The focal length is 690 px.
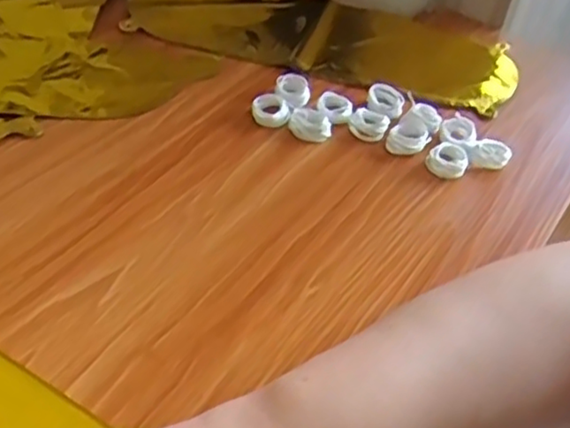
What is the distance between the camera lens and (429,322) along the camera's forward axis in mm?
335

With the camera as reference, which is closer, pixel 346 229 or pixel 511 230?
pixel 346 229

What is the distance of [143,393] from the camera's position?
35.7cm

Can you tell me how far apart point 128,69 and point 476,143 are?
0.28 meters

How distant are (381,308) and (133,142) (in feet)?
0.72

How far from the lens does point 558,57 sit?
64.8 cm

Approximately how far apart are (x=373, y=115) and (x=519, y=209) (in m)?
0.13

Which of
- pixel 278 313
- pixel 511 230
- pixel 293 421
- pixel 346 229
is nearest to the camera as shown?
pixel 293 421

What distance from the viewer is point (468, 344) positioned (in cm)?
33.0

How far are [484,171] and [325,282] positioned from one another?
16.6 centimetres

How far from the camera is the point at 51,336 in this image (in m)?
0.38

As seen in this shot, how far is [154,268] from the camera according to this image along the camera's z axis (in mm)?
420

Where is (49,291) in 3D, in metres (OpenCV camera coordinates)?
(-0.139, 0.046, 0.404)

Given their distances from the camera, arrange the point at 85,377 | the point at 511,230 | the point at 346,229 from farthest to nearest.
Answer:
the point at 511,230 > the point at 346,229 > the point at 85,377

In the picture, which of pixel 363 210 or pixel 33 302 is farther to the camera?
pixel 363 210

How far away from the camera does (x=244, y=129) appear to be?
20.64 inches

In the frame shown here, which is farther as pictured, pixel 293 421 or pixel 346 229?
pixel 346 229

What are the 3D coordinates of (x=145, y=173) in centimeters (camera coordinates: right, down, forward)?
(-9.8, -2.8, 48.0)

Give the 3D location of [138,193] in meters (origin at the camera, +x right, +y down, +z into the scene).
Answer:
(-0.100, -0.014, 0.467)

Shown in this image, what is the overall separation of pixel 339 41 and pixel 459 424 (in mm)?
456

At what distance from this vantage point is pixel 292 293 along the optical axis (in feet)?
1.38

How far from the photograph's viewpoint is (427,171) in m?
0.50

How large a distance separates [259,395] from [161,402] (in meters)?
0.08
